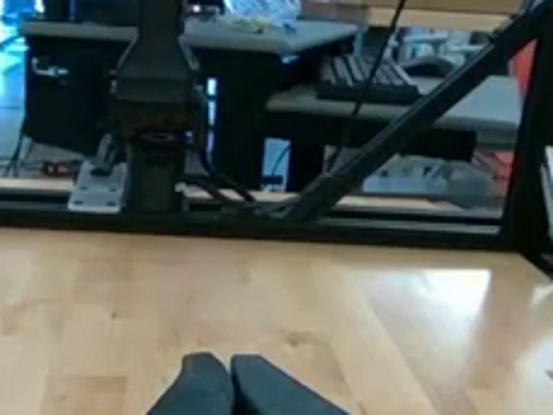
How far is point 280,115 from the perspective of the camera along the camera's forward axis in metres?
1.280

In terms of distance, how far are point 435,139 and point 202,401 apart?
1231 millimetres

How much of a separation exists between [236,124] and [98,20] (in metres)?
0.321

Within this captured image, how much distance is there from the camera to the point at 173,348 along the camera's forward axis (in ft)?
1.758

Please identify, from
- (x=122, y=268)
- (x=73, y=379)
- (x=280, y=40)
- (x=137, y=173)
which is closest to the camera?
(x=73, y=379)

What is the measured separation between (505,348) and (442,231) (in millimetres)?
236

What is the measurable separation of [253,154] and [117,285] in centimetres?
70.8

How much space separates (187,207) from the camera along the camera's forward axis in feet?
2.678

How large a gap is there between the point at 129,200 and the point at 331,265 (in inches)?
8.18

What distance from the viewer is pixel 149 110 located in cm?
73.1

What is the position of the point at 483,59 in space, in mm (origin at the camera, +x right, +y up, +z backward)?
(189, 137, -783)

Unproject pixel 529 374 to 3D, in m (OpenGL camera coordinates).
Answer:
(0.172, -0.117, -0.565)

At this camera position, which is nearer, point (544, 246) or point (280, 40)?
point (544, 246)

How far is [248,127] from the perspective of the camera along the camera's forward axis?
1.315m

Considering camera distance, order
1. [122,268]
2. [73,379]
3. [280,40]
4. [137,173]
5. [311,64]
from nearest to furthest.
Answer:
[73,379] → [122,268] → [137,173] → [280,40] → [311,64]

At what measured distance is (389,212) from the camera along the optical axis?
2.857 ft

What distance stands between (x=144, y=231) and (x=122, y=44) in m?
0.647

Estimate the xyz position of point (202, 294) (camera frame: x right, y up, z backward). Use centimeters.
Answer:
(-6.2, -7.1, -63.8)

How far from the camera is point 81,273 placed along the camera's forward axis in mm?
656

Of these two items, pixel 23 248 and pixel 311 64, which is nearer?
pixel 23 248

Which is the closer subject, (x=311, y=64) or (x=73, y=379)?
(x=73, y=379)

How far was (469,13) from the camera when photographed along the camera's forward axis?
2537mm

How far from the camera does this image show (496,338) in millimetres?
620
